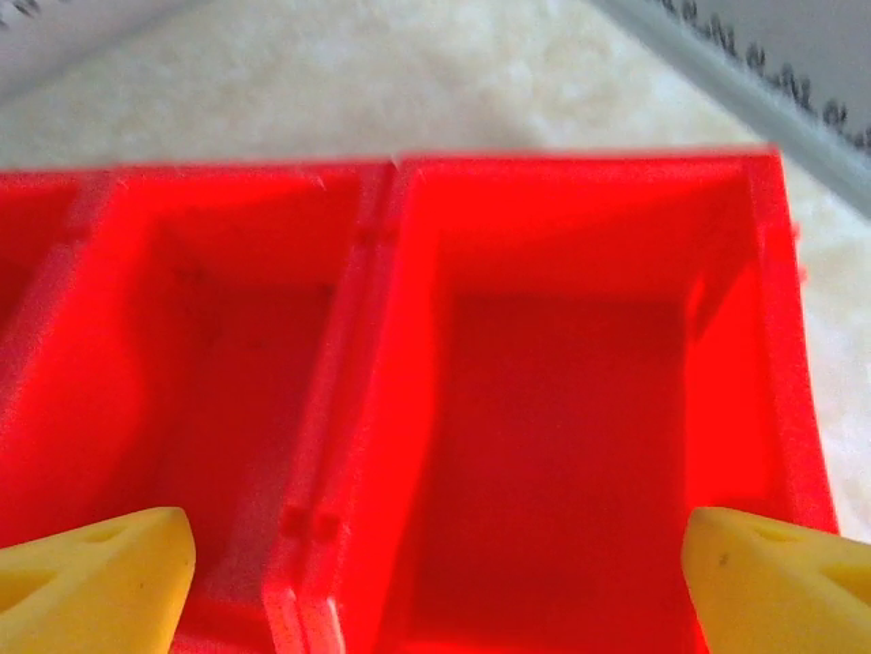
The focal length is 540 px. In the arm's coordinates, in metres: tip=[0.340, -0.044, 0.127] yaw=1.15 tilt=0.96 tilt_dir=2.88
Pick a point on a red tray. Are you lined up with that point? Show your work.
Red tray: at (437, 395)
Where the gripper would land if it went straight down: (506, 576)
Offset right in the image: about -0.023 m
Offset up in the image: about 0.068 m
Image right, in the arm's axes = (cos(yaw), sin(yaw)) = (cos(1.15), sin(1.15)) = (0.408, 0.913)
Image up, in the arm's axes = (-sin(yaw), cos(yaw)) = (-0.913, 0.408)
Move = offset right * image right + offset up * image up = -0.023 * (0.408, 0.913) + 0.068 * (-0.913, 0.408) = (-0.071, 0.007) m
Goal = tip + move = (0.340, -0.044) + (-0.071, 0.007) = (0.269, -0.037) m
Length of the move = sqrt((-0.071)^2 + 0.007^2) = 0.071 m
Lined up (within 0.02 m)? 0.071 >= 0.02, so no
